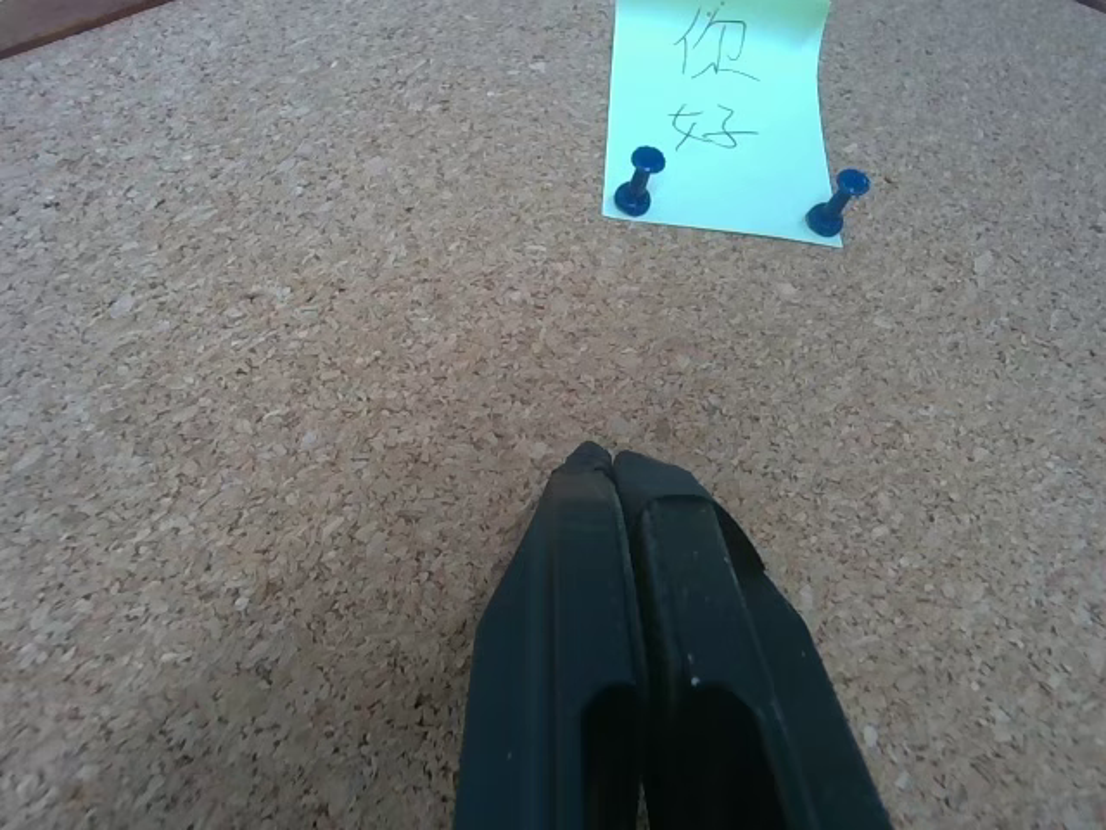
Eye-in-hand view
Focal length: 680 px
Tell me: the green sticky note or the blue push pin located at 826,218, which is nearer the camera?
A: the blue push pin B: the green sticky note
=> A: the blue push pin
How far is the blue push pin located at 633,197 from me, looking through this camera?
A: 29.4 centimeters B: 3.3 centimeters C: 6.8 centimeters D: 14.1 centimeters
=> D: 14.1 centimeters
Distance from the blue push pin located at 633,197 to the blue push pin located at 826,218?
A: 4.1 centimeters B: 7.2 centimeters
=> A: 4.1 centimeters
